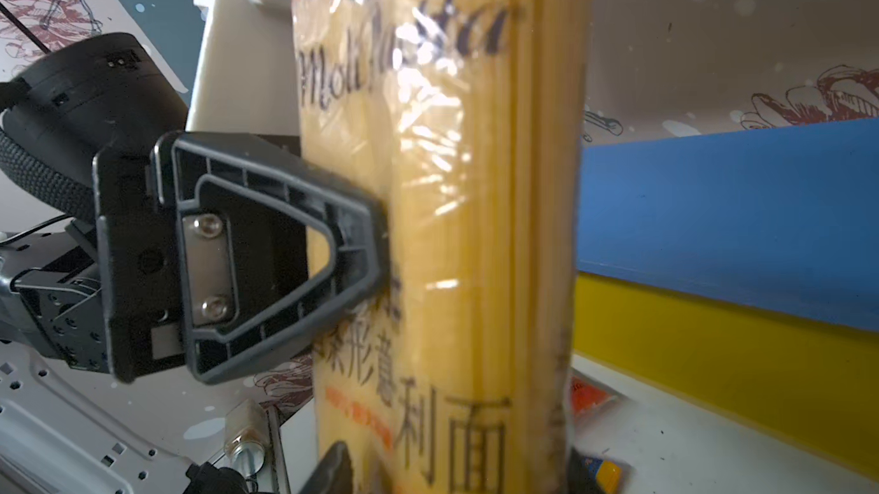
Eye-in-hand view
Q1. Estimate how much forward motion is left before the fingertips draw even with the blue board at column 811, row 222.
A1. Approximately 0.195 meters

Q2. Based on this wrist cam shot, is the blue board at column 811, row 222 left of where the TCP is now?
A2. No

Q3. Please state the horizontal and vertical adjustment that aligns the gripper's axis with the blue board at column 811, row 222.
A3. 0.241 meters right, 0.044 meters down

